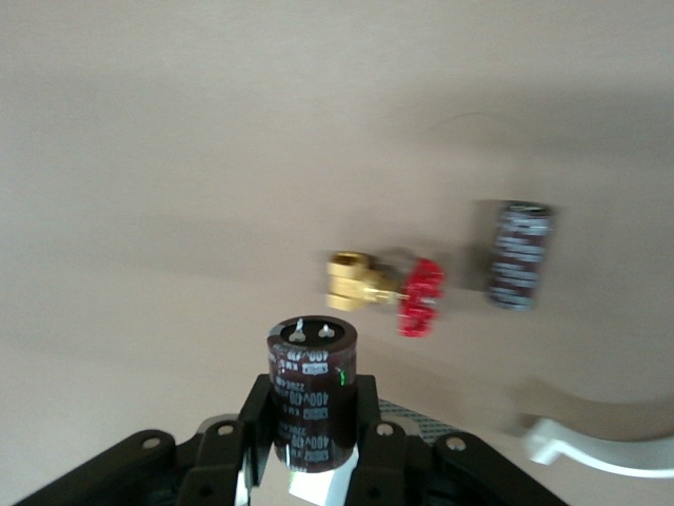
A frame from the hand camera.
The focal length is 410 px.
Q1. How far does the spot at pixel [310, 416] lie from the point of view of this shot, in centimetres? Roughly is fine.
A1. about 13 cm

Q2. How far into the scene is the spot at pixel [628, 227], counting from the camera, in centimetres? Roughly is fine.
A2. about 24 cm

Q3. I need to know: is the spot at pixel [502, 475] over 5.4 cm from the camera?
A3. yes

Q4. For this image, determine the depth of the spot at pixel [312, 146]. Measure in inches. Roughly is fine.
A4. about 10 in

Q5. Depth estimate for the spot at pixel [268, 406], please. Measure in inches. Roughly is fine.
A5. about 6 in

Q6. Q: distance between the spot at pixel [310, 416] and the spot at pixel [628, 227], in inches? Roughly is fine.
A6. about 9 in

